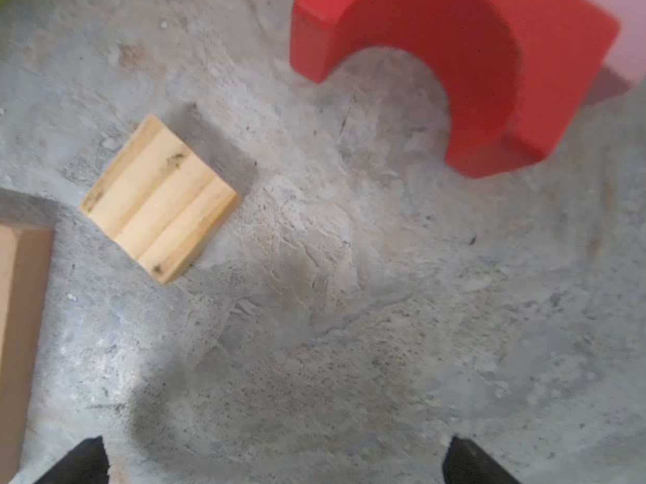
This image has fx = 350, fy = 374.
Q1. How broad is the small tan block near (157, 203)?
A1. 3.0 cm.

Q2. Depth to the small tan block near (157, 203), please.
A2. 9.0 cm.

